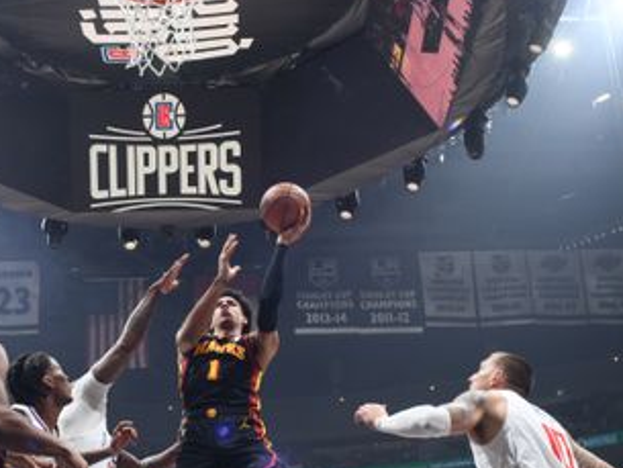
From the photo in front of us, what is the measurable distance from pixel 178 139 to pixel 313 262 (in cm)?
1895

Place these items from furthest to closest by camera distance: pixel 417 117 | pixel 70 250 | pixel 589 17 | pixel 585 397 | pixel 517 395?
pixel 585 397 → pixel 70 250 → pixel 589 17 → pixel 417 117 → pixel 517 395

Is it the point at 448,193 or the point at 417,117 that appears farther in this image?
the point at 448,193

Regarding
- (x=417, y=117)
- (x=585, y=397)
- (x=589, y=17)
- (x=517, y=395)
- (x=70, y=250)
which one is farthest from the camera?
(x=585, y=397)

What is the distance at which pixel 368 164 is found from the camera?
28.8 ft

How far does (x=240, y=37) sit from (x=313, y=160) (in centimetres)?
116

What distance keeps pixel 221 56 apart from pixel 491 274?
2064cm

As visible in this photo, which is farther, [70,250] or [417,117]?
[70,250]

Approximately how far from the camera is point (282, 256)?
6047 millimetres

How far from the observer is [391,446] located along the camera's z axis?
3833cm

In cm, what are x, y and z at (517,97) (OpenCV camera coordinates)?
(160, -107, 887)

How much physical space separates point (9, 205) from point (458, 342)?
1135 inches

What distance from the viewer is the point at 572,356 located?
38225mm

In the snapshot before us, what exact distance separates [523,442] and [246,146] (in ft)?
13.9

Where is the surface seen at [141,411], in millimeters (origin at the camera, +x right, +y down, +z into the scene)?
(-5923, 6226, 36262)

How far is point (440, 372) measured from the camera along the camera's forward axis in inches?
1473

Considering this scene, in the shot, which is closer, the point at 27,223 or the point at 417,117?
the point at 417,117

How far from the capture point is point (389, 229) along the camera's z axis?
34104 mm

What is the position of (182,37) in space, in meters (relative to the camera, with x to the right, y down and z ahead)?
(-1.04, -1.56, 8.49)

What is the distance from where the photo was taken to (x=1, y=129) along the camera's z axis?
863cm

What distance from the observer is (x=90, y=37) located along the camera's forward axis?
846 centimetres

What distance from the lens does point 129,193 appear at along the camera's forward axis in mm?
8577

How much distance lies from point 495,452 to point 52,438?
7.87 ft
